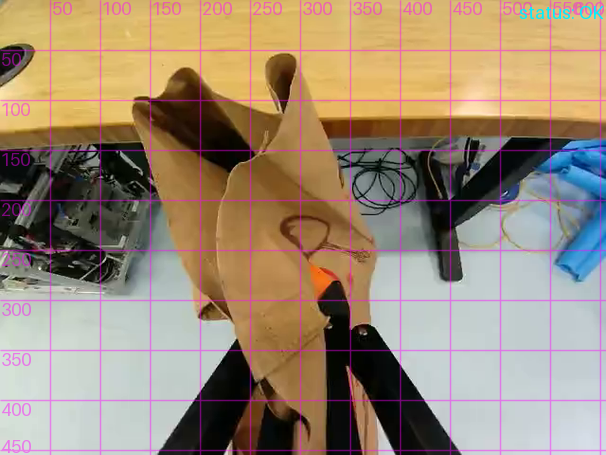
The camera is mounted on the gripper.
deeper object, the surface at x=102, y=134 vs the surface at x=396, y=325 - The surface at x=396, y=325
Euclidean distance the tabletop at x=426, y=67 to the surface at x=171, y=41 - 265 mm
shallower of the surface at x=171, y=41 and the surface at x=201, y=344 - The surface at x=171, y=41
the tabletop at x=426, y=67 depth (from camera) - 211 mm
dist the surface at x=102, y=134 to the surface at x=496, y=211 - 1224 mm
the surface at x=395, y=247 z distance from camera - 893 mm
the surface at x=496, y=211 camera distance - 945 mm
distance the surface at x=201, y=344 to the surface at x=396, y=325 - 675 mm
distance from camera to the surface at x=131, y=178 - 846 mm
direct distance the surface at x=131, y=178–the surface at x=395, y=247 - 1048 mm
